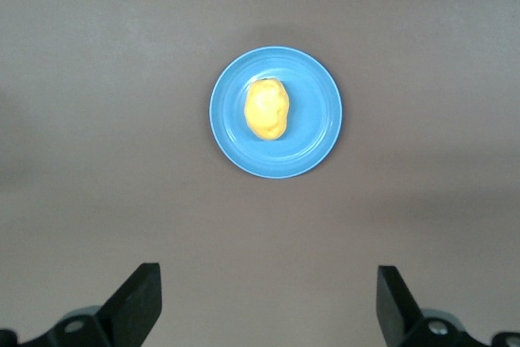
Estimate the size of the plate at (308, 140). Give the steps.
Physical size ≈ 20.1 cm
Opposite edges: (209, 112), (341, 112)
Apparent size = 341 − 209 = 132 px
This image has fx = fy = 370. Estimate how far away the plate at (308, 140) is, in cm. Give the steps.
Distance = focal length × physical size ÷ apparent size = 370 × 20.1 ÷ 132 = 56.3 cm
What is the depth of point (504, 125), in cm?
57.7
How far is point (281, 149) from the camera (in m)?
0.581
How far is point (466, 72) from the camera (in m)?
0.566
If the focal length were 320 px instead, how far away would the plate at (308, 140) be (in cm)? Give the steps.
Distance = focal length × physical size ÷ apparent size = 320 × 20.1 ÷ 132 = 48.7 cm
